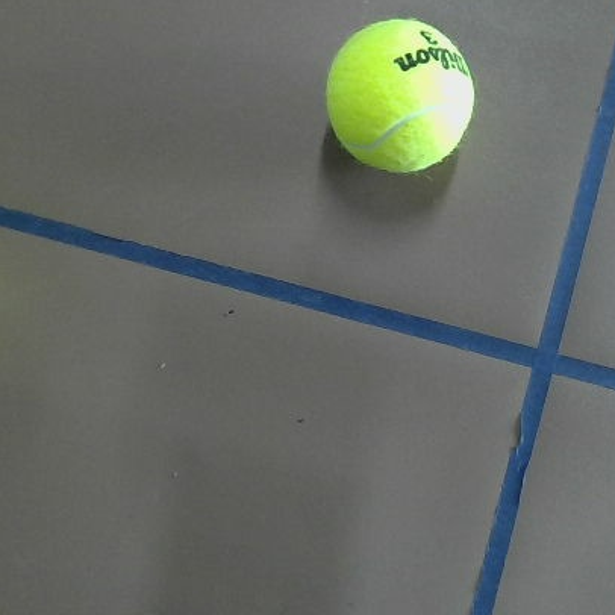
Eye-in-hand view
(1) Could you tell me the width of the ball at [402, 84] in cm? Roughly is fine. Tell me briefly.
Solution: Something like 7 cm.
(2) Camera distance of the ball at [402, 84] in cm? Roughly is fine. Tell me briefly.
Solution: It's about 30 cm away.
